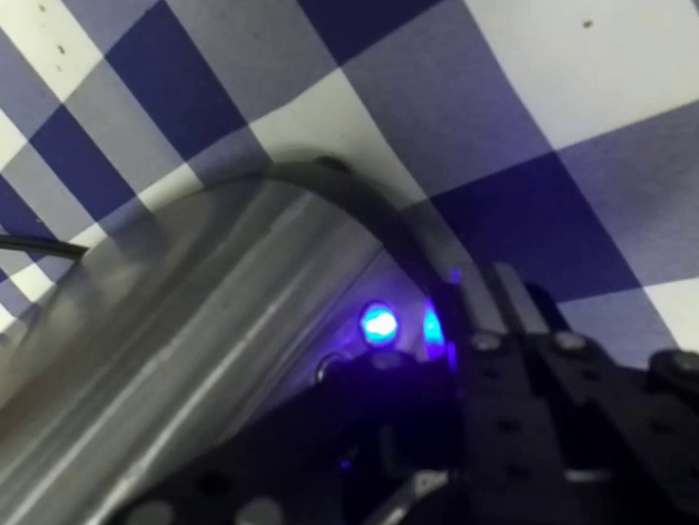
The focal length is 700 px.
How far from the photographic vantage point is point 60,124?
280 millimetres

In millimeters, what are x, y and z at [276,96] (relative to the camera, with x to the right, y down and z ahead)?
(-22, -50, 209)

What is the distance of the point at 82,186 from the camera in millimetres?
301

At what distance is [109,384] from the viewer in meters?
0.158

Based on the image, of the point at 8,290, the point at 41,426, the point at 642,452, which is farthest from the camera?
the point at 8,290

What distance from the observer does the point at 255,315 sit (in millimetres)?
171

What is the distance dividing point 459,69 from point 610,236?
2.30 inches

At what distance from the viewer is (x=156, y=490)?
91 millimetres

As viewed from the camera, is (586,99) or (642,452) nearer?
(642,452)

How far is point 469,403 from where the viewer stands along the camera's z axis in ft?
0.345

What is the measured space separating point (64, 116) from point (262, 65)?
0.111m

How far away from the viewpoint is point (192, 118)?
235 millimetres

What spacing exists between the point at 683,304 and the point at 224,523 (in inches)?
5.59

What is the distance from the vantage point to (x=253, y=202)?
0.200 meters

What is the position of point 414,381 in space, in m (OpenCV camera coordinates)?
(0.011, 0.020, 0.118)

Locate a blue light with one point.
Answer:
[378,324]

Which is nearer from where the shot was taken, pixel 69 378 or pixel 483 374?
pixel 483 374

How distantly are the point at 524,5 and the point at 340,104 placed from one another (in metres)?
0.063
